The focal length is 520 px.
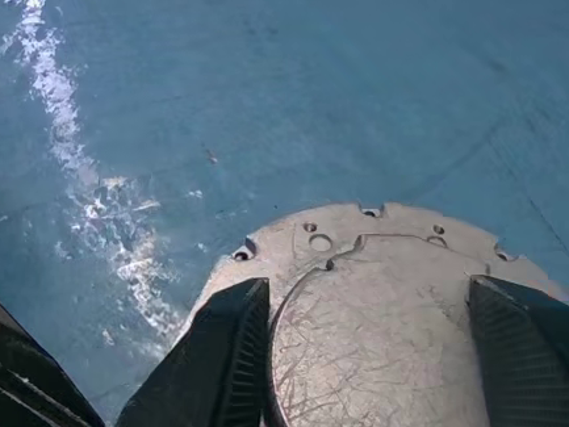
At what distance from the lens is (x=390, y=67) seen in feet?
0.796

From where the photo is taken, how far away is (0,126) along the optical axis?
0.649 feet

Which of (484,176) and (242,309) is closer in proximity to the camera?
(242,309)

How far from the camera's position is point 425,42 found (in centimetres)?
25.9

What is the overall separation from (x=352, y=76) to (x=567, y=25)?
0.469 feet

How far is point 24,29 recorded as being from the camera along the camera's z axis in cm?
24.2

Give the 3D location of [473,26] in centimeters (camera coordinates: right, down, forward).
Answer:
(10.1, -9.9, 27.4)

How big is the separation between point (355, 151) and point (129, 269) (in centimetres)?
9.6

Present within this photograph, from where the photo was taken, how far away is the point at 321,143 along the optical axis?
20.4cm

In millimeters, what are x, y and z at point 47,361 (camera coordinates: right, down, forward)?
(-49, 31, 108)

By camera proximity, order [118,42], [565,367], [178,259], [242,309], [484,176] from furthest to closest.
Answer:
1. [118,42]
2. [484,176]
3. [178,259]
4. [242,309]
5. [565,367]

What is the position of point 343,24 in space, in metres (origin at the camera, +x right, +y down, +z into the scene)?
(0.030, -0.094, 0.263)

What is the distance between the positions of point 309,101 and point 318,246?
0.114 meters

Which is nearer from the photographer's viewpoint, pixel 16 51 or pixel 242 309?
pixel 242 309

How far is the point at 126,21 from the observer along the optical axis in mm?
252

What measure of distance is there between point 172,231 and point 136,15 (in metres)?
0.137

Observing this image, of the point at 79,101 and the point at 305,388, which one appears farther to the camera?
the point at 79,101

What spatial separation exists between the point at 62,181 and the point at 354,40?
15.1cm

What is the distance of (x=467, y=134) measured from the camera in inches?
8.45

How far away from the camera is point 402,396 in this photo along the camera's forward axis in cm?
9.1

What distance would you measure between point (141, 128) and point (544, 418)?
171 millimetres

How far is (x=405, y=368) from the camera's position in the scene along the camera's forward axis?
3.73 inches

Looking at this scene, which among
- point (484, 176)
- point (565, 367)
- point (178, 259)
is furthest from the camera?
point (484, 176)
